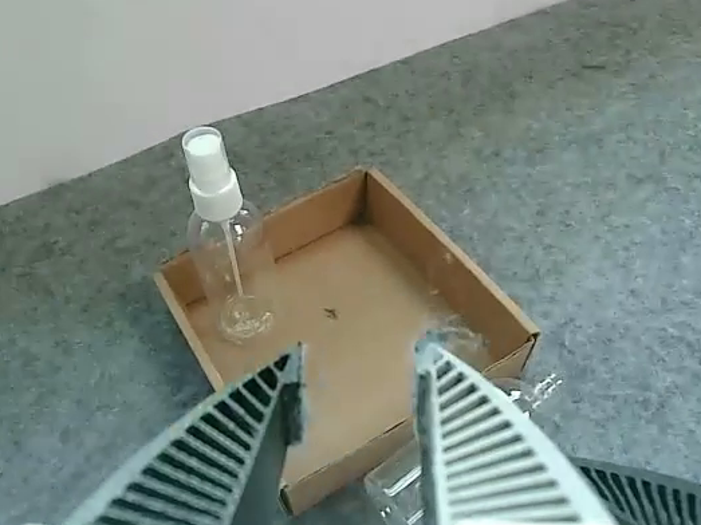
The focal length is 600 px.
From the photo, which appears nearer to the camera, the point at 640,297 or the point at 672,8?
the point at 640,297

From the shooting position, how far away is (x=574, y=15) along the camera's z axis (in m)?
0.64

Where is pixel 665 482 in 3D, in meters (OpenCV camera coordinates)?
(0.088, 0.062, 0.175)

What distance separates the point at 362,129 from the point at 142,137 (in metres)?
0.18

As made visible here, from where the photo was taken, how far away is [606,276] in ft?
1.32

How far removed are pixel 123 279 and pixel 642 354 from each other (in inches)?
13.07

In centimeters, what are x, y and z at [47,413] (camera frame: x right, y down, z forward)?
(-17.6, 8.7, 34.2)

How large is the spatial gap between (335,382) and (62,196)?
275mm

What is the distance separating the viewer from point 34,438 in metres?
0.33

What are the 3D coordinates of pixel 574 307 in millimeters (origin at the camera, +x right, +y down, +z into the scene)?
(139, 28, 387)

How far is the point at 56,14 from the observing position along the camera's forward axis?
394 millimetres

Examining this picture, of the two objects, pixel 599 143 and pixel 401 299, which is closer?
pixel 401 299

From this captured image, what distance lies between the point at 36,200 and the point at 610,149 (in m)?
0.45

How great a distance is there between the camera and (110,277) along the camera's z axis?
0.41m

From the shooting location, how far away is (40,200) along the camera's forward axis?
46.3 cm

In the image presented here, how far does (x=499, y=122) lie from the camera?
1.702 ft

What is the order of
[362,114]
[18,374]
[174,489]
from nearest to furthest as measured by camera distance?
[174,489] < [18,374] < [362,114]

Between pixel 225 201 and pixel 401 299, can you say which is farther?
pixel 401 299

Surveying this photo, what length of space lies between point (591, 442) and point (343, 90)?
0.37m

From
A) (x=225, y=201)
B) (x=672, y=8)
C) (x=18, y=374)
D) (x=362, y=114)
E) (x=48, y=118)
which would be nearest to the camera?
(x=225, y=201)

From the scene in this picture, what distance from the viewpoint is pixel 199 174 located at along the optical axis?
28.4 cm

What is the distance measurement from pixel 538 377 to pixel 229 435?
0.925 feet

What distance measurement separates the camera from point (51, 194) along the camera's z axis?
0.47 meters
